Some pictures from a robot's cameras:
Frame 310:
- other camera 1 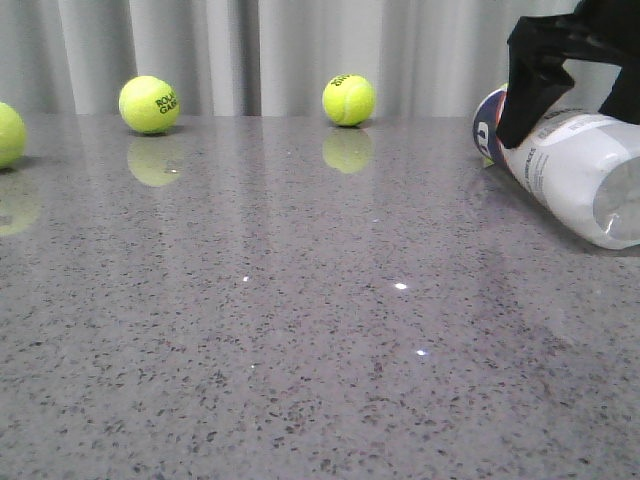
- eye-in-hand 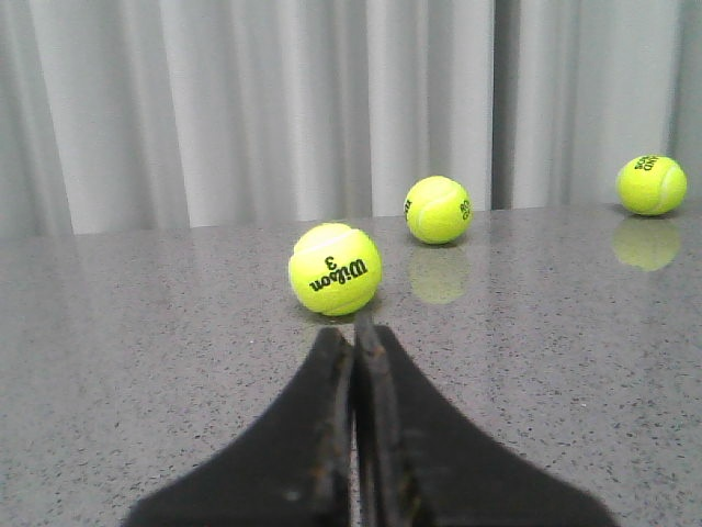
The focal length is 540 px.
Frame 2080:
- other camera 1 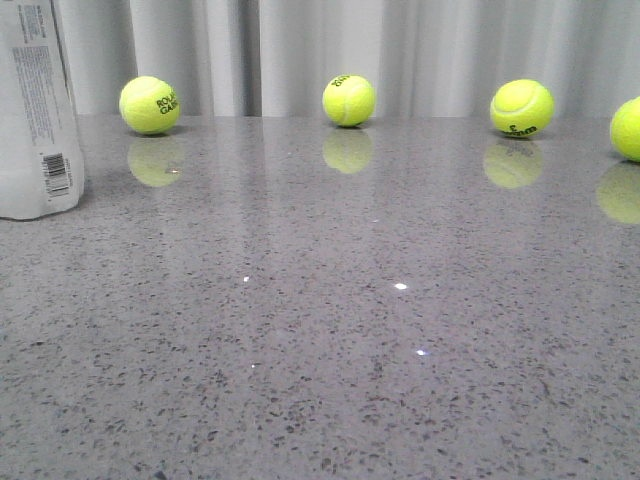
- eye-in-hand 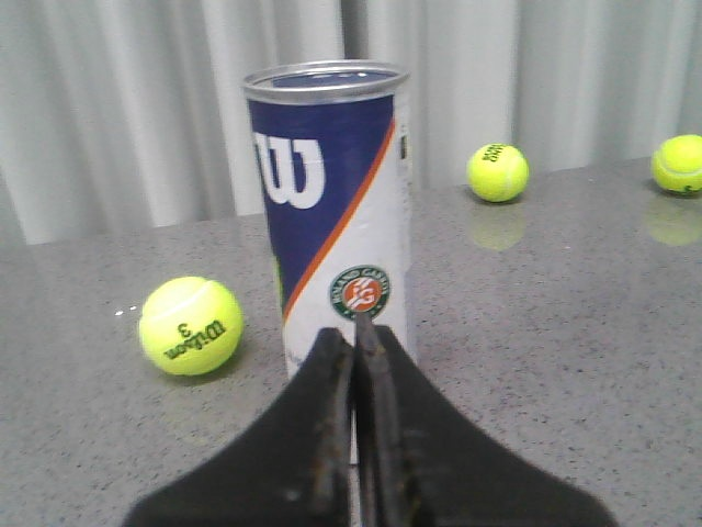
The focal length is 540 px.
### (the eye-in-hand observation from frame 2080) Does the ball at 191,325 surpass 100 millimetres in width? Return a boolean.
False

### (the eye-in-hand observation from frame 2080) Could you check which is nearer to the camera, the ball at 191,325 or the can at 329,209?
The can

